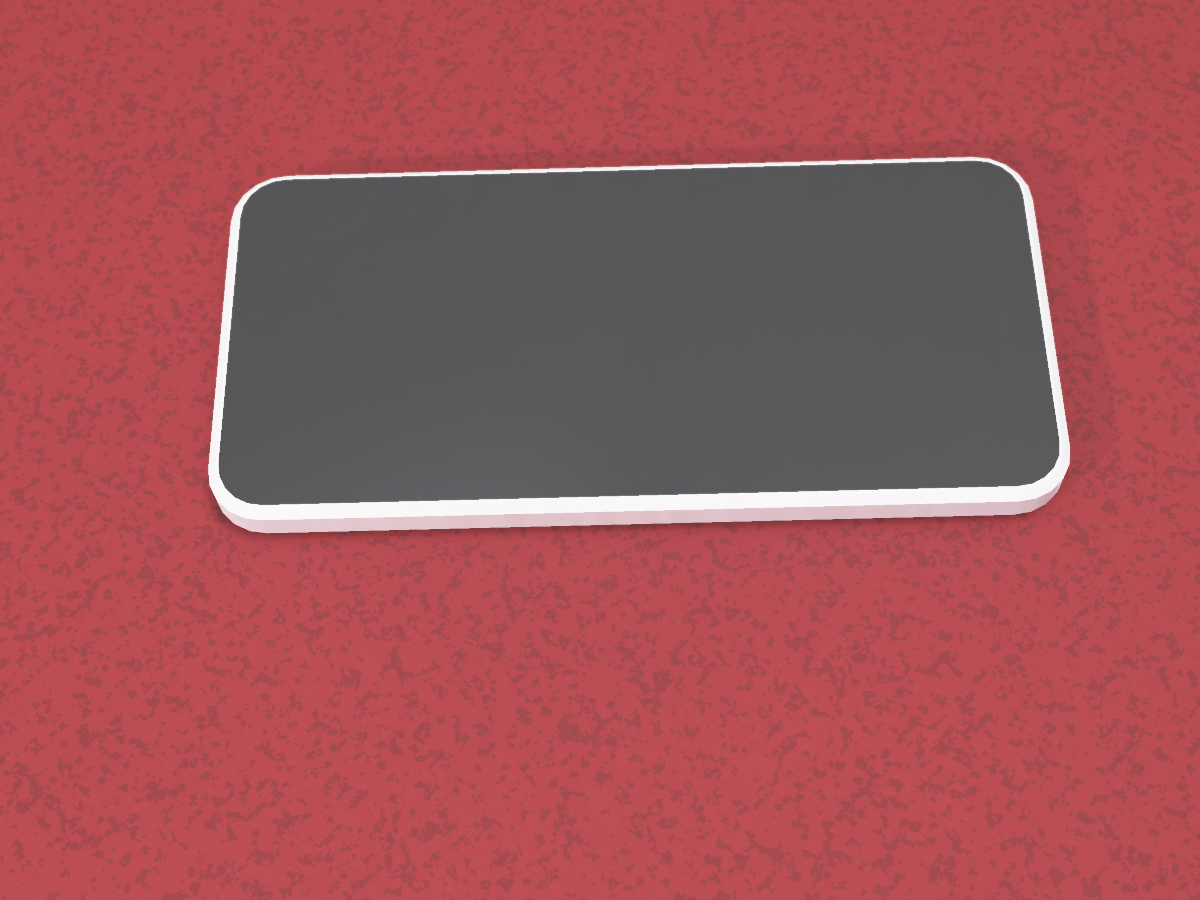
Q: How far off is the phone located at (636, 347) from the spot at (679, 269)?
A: 0.017 metres
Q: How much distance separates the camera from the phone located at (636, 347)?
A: 0.314 metres
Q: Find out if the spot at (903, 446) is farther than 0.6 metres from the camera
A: no
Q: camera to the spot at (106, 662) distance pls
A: 0.298 metres
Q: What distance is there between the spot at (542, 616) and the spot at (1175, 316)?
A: 0.123 metres
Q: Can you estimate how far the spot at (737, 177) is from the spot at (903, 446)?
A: 0.060 metres
